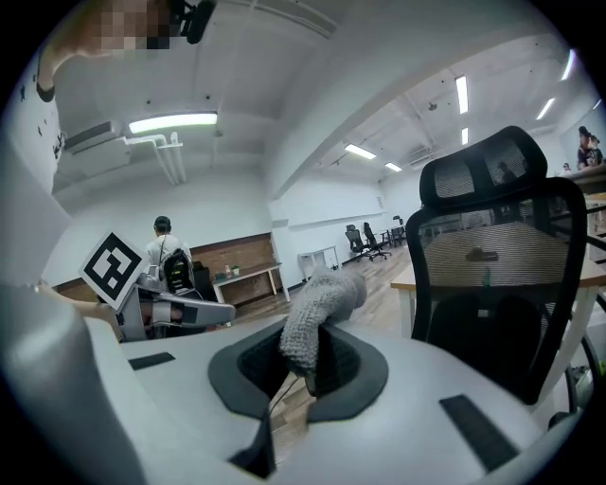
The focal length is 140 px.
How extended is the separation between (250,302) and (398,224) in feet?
18.53

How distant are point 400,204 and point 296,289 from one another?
4.89 meters

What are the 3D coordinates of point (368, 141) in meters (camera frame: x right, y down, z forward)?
(1.649, -2.686, 3.092)

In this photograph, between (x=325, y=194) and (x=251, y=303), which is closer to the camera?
(x=251, y=303)

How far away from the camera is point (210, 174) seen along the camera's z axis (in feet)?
8.17

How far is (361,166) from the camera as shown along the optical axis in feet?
14.13

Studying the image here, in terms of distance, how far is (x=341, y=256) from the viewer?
417.8 centimetres

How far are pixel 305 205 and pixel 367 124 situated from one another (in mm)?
2431

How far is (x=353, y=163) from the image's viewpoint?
3.97 m

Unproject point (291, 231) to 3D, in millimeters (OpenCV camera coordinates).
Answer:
(-348, -304, 3404)

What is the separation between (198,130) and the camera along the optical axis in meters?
1.60

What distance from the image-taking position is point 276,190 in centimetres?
268.2

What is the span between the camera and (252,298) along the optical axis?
2842 millimetres

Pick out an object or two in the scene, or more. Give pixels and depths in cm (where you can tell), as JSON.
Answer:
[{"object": "person", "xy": [166, 256]}, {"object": "cloth", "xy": [317, 313], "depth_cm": 8.8}, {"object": "chair", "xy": [492, 256]}]

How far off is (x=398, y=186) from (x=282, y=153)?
470.9cm

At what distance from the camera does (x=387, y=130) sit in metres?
2.68

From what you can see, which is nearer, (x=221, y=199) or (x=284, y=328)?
(x=284, y=328)

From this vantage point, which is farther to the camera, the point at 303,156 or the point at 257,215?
the point at 257,215
